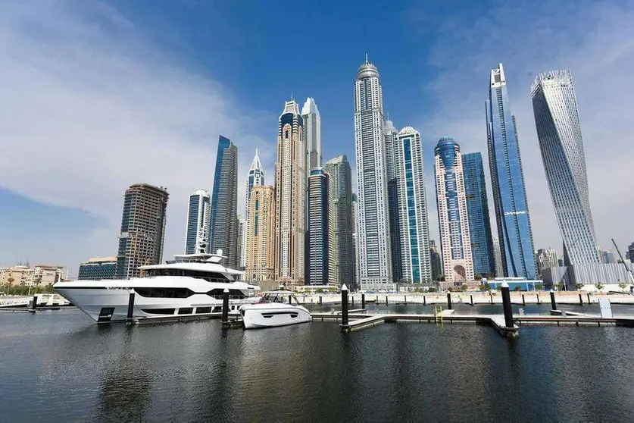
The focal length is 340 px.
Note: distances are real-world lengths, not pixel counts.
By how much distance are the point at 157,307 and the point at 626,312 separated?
267 feet

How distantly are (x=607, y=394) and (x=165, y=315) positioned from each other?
53095 mm

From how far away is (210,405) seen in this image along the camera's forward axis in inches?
677

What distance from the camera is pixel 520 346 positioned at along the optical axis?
31.0 m

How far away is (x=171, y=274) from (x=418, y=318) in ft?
133

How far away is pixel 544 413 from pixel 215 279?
55385 millimetres

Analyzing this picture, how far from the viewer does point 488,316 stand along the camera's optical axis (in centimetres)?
4862

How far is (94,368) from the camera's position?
24812 millimetres

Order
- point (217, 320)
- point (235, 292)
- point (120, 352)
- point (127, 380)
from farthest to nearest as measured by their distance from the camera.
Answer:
point (235, 292)
point (217, 320)
point (120, 352)
point (127, 380)

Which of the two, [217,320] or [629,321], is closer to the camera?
[629,321]

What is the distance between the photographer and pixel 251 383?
20.8 meters

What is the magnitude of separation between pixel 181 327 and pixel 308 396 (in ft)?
111

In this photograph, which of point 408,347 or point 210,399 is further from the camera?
point 408,347

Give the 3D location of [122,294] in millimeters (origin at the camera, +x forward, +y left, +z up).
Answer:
(49312, 28590, -12181)

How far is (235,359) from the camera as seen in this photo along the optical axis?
27250mm

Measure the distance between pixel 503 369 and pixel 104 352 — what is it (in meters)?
32.6

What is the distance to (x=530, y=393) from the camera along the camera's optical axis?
18422mm

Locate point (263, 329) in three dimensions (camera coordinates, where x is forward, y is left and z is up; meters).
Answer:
(45.25, 7.25, -15.87)

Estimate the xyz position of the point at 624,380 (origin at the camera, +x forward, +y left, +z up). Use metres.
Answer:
(20.33, -18.62, -10.25)

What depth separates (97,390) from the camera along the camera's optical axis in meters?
19.8

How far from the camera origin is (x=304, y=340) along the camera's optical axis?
119 feet

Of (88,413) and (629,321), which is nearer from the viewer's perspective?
(88,413)

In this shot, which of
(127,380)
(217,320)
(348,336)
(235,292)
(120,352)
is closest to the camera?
(127,380)
